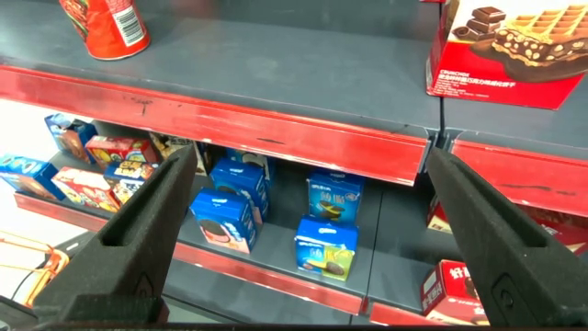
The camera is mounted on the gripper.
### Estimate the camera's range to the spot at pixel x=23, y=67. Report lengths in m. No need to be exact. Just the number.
0.34

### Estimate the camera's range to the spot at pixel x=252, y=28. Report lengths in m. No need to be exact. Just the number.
0.36

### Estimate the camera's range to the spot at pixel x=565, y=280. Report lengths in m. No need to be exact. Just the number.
0.07

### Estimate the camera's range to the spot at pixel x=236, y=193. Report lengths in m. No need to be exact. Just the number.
0.57

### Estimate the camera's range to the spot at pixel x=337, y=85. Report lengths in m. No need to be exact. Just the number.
0.28

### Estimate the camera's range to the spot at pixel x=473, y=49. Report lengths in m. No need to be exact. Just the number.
0.22

